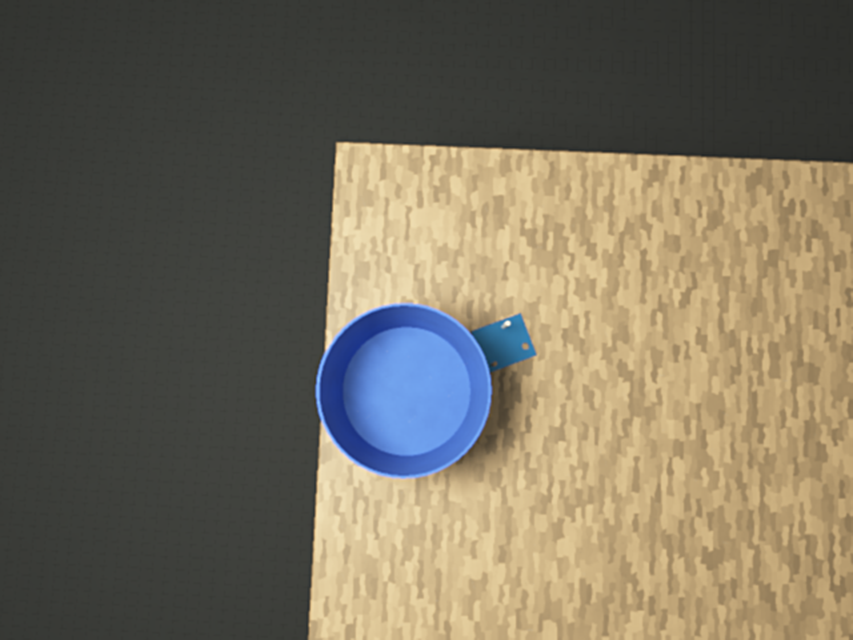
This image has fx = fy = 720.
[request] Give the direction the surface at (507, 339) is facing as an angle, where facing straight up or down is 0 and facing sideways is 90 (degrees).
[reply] 0 deg.
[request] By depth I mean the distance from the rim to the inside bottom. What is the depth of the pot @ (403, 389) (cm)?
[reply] 13.0 centimetres.
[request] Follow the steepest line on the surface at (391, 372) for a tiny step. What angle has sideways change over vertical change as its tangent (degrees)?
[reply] 90 deg.
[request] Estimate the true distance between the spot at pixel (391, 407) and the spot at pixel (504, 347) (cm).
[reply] 18.1 centimetres.
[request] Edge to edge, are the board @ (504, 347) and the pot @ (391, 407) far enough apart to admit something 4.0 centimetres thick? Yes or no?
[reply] No.
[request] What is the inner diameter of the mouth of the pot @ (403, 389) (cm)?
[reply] 20.9 centimetres.
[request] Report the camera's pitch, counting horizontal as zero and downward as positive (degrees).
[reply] 84 deg.
